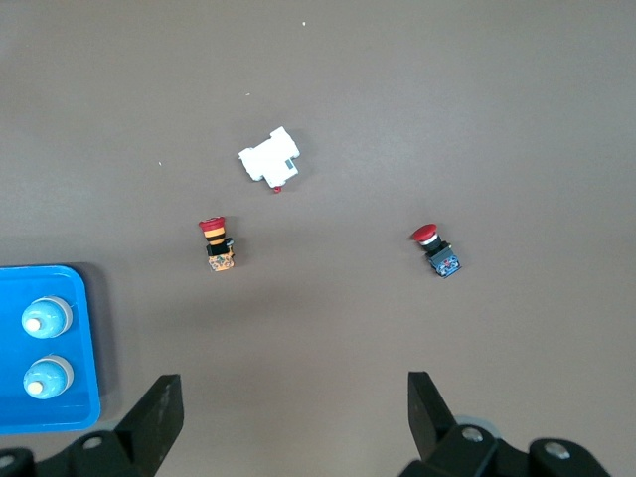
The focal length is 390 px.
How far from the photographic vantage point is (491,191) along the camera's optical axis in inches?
22.84

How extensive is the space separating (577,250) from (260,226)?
49.2 cm

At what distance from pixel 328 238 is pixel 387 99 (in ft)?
0.727

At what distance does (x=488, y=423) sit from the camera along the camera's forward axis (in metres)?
0.630

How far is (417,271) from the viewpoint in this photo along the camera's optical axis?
59.6cm

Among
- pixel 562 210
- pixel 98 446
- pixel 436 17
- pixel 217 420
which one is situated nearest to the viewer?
pixel 98 446

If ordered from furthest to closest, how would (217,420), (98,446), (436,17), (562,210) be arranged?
(217,420)
(562,210)
(436,17)
(98,446)

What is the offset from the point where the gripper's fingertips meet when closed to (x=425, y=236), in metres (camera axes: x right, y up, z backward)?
(0.164, 0.066, -0.395)

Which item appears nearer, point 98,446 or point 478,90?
point 98,446

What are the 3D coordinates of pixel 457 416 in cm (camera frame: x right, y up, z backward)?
(22.6, -29.1, -62.9)

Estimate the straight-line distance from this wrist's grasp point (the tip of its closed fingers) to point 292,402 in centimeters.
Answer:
50.6

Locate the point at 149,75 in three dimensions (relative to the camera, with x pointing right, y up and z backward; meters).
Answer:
(-0.249, 0.241, -0.557)

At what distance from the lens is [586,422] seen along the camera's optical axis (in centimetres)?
63.0

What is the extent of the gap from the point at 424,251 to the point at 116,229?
47.4cm

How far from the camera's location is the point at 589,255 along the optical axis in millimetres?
593

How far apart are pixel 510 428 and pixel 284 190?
537mm

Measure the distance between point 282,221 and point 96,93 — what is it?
33.0 cm

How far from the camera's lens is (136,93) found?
560mm

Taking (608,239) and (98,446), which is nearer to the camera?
(98,446)

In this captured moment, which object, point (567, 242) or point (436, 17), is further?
point (567, 242)

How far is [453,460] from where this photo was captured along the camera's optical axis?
94 millimetres

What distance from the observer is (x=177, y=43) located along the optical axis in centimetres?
55.1

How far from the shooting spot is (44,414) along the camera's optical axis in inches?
23.94

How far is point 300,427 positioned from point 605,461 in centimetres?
51.3

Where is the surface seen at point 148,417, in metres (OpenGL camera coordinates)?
(-0.054, -0.056, -0.119)

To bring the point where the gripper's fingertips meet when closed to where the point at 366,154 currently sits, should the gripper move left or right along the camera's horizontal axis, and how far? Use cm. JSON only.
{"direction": "right", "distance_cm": 7.9}

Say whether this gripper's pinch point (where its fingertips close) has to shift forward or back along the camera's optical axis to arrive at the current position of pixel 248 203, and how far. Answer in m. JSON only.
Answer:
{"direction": "forward", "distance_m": 0.418}
